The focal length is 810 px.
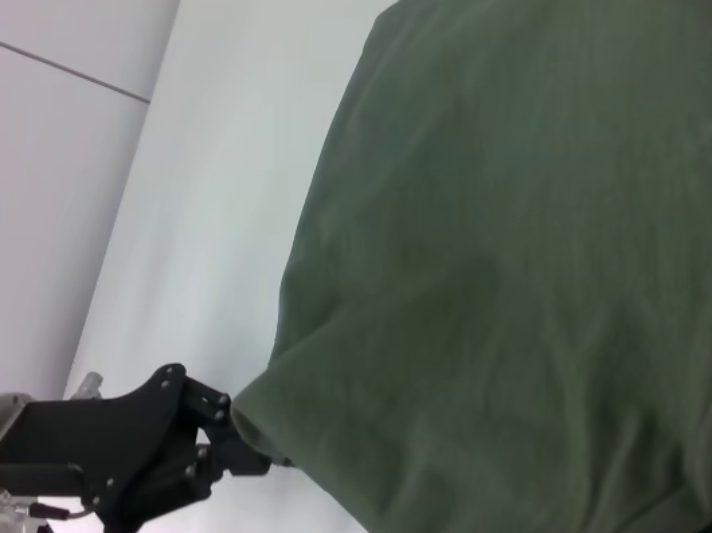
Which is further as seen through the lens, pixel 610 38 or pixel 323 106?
pixel 323 106

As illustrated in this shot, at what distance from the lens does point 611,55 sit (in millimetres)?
301

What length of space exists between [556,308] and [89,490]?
0.236m

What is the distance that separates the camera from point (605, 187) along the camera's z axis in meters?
0.289

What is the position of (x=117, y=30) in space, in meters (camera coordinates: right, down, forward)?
(-0.231, -0.230, 0.794)

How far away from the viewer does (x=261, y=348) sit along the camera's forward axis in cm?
48.6

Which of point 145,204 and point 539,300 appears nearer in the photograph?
point 539,300

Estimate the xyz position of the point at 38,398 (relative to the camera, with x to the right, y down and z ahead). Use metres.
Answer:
(-0.303, 0.126, 0.787)

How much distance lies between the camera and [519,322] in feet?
1.007

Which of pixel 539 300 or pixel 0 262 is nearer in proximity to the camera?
pixel 539 300

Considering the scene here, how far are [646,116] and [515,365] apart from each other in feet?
0.330

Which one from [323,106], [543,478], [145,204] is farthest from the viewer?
[145,204]

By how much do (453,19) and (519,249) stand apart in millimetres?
135

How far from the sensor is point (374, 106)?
419 millimetres

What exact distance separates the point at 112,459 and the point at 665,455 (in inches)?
10.11

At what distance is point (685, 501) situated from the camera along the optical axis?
233 mm

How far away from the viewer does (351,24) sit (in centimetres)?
49.2

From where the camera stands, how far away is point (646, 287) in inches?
10.41

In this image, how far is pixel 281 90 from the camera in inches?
21.77

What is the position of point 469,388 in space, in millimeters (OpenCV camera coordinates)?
(44, 48, 318)

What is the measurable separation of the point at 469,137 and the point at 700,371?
0.500 feet

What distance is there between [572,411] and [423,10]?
0.230 m

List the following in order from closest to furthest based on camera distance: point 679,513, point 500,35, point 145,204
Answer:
point 679,513, point 500,35, point 145,204
